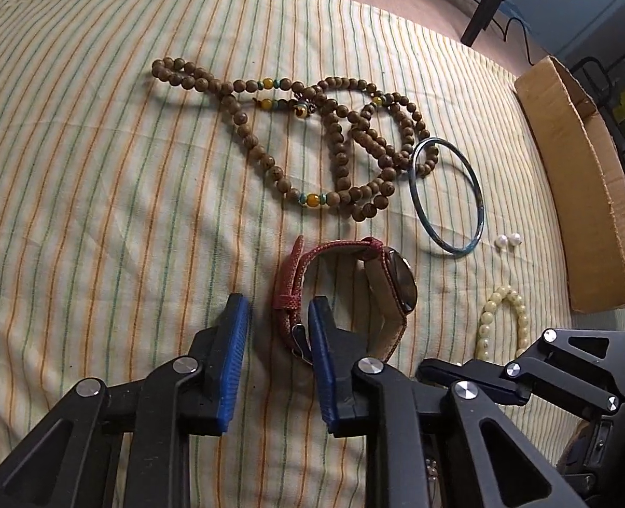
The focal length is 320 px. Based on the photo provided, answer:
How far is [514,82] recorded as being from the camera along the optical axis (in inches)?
11.12

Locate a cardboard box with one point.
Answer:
[585,186]

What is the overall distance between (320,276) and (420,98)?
0.496 ft

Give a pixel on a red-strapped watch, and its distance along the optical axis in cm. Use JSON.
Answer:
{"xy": [346, 290], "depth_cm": 14.2}

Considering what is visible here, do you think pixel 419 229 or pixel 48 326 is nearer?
pixel 48 326

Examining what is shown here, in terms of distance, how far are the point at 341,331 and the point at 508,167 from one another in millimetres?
212

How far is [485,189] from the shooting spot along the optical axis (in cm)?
19.6

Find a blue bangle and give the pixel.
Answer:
(447, 197)

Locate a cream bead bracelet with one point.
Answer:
(499,317)

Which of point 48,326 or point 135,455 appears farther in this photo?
point 48,326

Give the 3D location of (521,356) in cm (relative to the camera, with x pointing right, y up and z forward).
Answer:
(10.5, -5.3, 12.9)

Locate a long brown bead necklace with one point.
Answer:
[325,129]

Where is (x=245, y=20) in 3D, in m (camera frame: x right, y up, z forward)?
(-0.039, 0.147, 0.160)

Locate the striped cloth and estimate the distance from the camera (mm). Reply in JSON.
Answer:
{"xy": [40, 155], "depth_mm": 100}

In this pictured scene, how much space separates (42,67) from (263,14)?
5.68 inches

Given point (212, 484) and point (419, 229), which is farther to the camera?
point (419, 229)

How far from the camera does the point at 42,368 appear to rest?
0.279 feet

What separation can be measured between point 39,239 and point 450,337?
201mm

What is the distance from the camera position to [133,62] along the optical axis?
125mm

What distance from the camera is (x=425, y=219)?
156mm

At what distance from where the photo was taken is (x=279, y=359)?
0.124 meters

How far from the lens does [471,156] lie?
199 mm

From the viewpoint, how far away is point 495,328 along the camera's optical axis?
171mm
